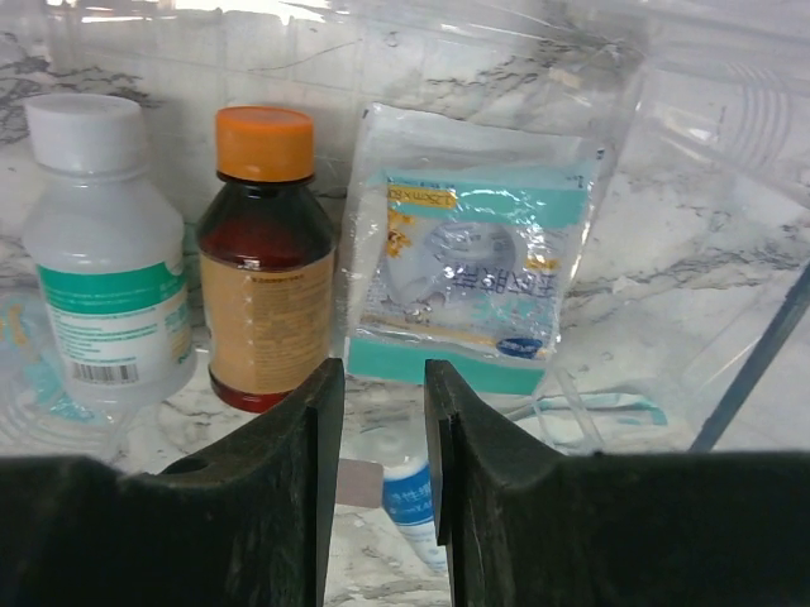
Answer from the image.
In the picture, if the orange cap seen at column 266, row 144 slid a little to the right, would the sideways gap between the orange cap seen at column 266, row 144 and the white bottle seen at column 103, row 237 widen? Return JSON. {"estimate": "yes"}
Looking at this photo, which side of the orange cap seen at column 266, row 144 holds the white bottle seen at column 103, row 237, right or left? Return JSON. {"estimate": "left"}
